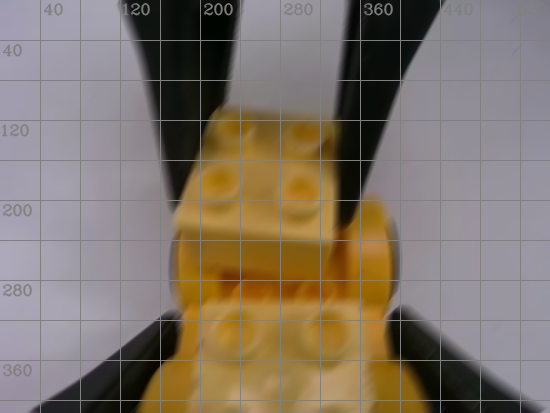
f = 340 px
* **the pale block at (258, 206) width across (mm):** 32
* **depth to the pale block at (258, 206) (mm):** 69
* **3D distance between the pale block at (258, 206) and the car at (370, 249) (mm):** 32
